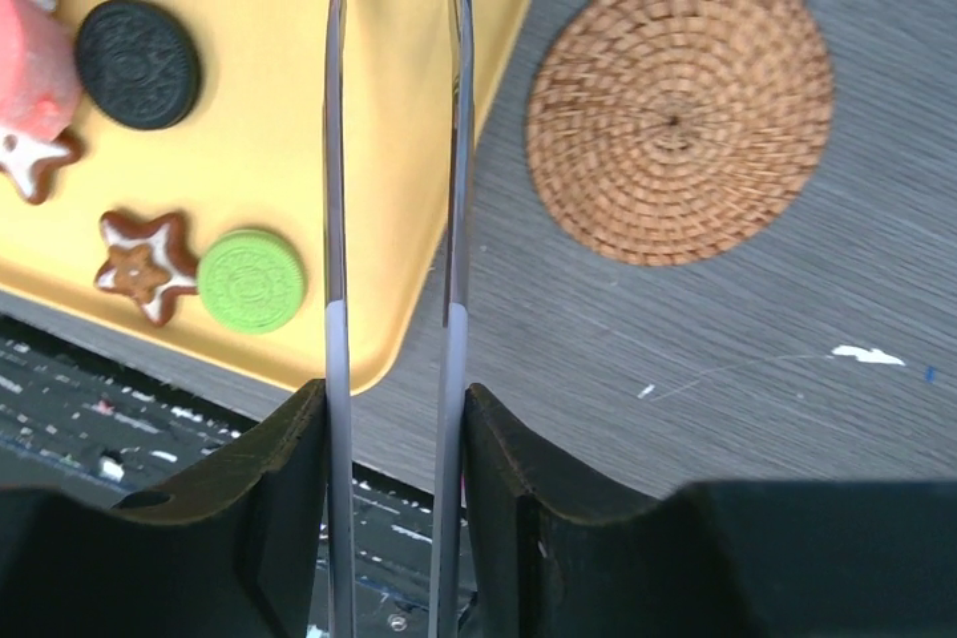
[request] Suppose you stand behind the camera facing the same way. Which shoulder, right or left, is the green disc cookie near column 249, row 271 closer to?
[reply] left
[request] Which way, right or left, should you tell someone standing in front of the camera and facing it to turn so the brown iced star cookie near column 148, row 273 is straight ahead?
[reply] right
